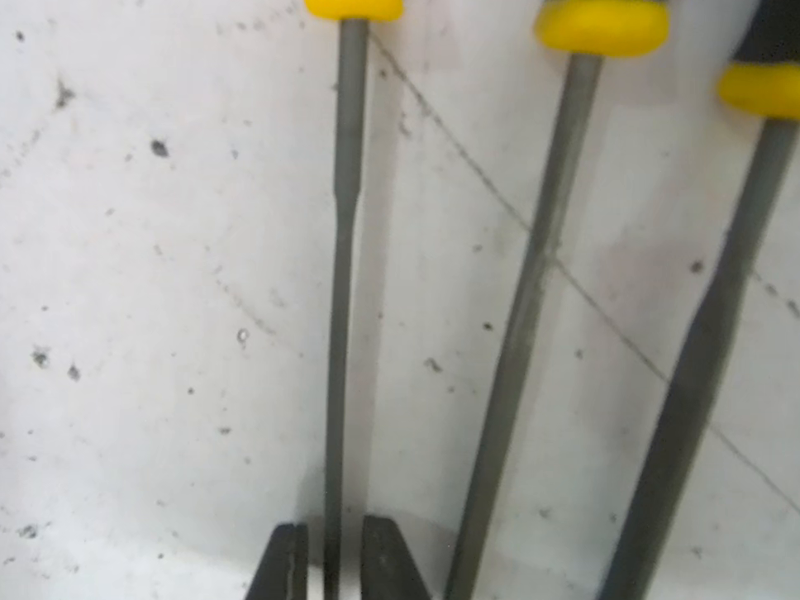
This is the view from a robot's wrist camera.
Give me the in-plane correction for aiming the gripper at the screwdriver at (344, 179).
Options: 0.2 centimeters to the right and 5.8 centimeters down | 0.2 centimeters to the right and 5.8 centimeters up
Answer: 0.2 centimeters to the right and 5.8 centimeters up
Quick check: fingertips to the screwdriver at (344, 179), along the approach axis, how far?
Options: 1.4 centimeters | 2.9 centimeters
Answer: 1.4 centimeters
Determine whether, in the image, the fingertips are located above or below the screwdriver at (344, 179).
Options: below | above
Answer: below
